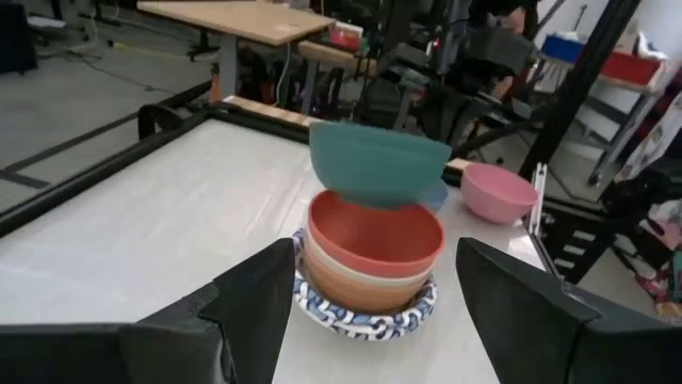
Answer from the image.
How far into the scene is the surface at (x=522, y=297), counting from the camera?
a. 3.9 cm b. 7.3 cm
b
Depth estimate for the surface at (x=517, y=293), please.
a. 15.5 cm b. 32.3 cm c. 7.5 cm
c
What's the depth to the surface at (x=439, y=115)?
a. 39.0 cm b. 19.0 cm
a
How far does the camera sit from the surface at (x=621, y=141)?
a. 728.7 cm b. 358.8 cm
b
Okay, how far behind the surface at (x=436, y=86) does the surface at (x=223, y=77) sit?
a. 295.9 cm b. 191.2 cm
b
